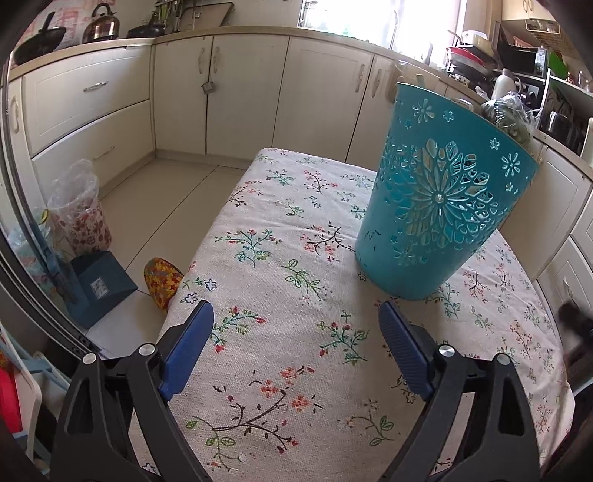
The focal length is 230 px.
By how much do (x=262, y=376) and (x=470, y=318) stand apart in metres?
0.212

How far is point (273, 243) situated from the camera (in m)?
0.209

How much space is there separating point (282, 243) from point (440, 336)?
0.171 meters

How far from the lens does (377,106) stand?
86.1 cm

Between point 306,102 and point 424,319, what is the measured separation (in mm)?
1019

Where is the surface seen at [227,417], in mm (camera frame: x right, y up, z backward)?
(-38, -99, -96)

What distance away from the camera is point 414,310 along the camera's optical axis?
0.589ft

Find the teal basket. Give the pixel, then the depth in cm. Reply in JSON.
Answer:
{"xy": [440, 196], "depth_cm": 12.1}

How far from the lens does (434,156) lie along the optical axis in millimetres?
113

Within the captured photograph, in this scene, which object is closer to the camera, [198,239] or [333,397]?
[333,397]

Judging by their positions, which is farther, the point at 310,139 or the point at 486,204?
the point at 310,139

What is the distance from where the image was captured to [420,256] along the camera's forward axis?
0.500ft

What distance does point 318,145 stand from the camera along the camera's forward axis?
104.4 centimetres

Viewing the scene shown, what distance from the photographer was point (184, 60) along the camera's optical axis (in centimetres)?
77.5

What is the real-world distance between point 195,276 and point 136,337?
1.745 ft

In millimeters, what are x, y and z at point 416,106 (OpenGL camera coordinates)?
(76, 84, -110)

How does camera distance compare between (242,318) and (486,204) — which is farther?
(242,318)

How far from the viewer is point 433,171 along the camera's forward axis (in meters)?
0.118
